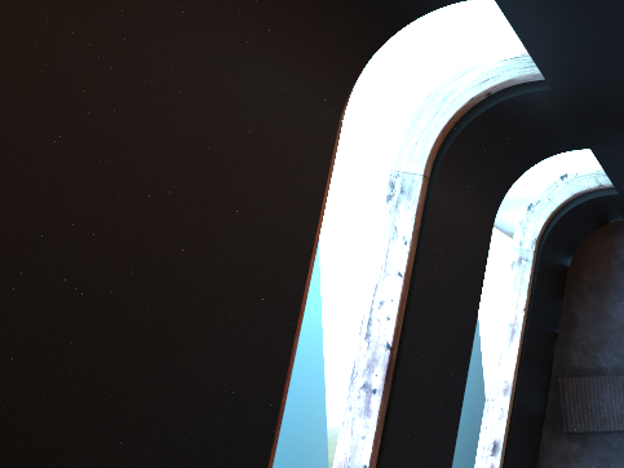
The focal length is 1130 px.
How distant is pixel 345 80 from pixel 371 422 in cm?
199

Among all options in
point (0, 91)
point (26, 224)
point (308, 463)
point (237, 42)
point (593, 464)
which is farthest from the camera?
point (593, 464)

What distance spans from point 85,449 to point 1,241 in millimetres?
769

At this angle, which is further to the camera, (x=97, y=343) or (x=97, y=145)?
(x=97, y=343)

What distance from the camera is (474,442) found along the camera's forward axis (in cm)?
1153

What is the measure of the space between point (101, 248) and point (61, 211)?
0.23m

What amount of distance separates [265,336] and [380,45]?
1209 millimetres

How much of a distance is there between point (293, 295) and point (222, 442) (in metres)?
0.63

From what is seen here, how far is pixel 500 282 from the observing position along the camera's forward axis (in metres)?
14.0

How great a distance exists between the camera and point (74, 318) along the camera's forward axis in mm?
2972

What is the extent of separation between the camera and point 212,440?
3893 millimetres

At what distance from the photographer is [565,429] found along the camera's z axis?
10203mm

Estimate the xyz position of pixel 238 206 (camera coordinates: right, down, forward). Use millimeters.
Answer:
(-241, -93, 3747)

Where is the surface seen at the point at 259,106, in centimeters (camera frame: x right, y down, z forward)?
(-18, -42, 376)

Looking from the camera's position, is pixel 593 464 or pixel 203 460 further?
pixel 593 464

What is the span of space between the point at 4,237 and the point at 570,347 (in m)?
8.26

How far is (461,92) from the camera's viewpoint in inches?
226

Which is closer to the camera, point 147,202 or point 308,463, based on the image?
point 147,202

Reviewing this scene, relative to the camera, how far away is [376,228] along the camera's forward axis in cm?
938

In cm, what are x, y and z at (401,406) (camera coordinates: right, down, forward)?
(45, 85, 594)

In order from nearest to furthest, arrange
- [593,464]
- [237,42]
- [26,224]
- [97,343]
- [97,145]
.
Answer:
[26,224]
[97,145]
[97,343]
[237,42]
[593,464]

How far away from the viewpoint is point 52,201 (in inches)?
109

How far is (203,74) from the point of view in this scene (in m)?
3.36
